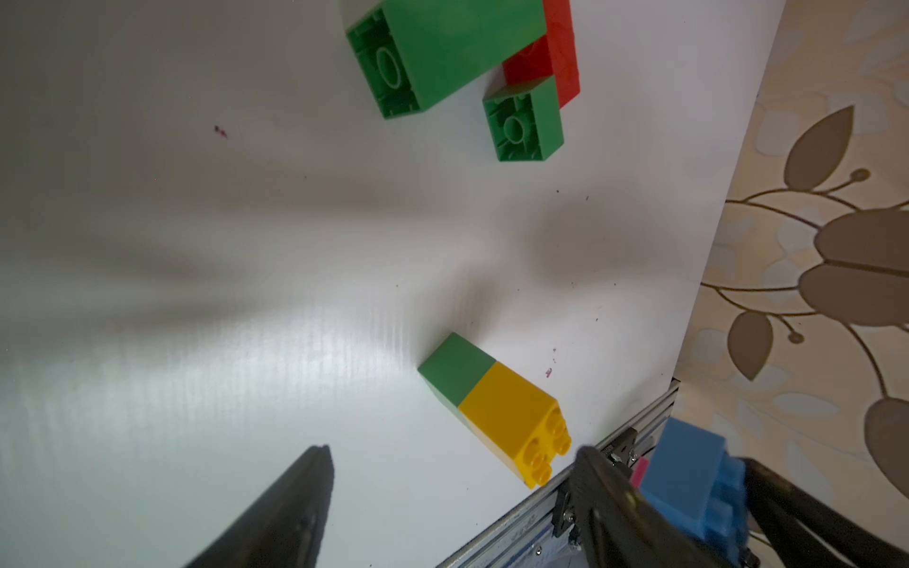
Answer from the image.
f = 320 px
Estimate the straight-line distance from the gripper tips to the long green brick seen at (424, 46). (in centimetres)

12.7

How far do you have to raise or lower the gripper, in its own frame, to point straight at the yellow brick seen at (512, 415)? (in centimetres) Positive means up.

-2.7

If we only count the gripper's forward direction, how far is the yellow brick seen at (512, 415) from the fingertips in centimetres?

4.1

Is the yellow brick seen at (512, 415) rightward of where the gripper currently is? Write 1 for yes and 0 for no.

1

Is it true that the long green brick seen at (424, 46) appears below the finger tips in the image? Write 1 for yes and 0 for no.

0

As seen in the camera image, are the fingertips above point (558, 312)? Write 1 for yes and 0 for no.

0

